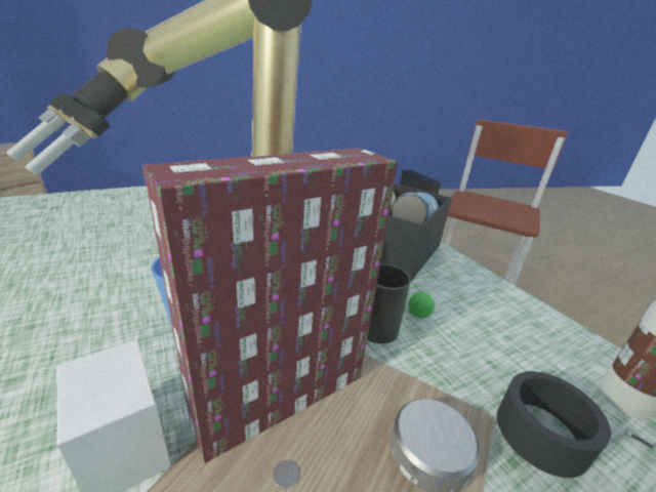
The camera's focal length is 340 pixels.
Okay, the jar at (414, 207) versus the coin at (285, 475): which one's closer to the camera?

The coin

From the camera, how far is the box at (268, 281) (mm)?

280 mm

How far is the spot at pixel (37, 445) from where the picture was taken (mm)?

339 mm

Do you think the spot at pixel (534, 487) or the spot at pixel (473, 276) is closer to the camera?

The spot at pixel (534, 487)

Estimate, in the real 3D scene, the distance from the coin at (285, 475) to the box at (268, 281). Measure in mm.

200 mm

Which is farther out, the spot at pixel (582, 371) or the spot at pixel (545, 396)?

The spot at pixel (582, 371)

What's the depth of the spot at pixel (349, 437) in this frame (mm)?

370 mm

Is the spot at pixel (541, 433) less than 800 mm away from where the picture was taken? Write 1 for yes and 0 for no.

1

